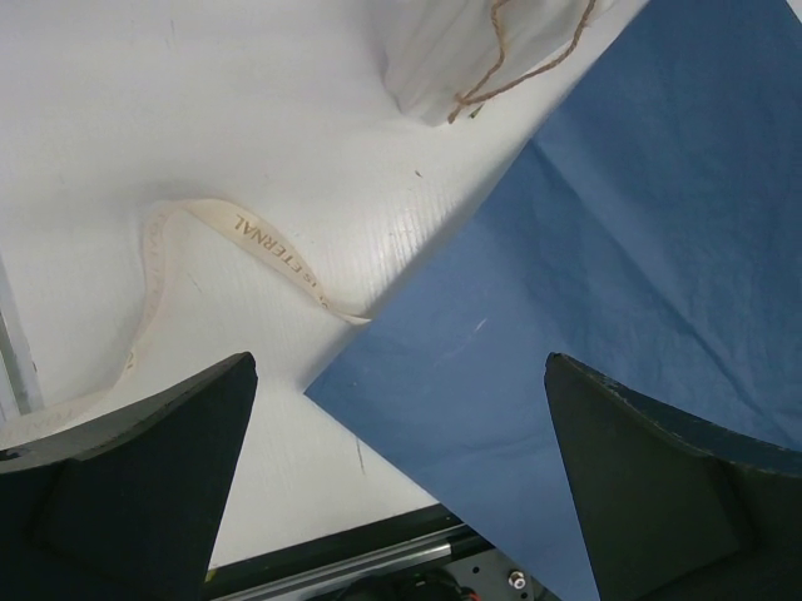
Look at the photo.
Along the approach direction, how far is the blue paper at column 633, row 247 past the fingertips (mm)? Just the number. 229
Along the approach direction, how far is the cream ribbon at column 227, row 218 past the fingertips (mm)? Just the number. 187
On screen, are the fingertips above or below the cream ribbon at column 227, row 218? below
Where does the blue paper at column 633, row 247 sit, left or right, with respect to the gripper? right
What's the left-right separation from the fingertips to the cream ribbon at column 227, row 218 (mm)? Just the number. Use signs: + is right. -123
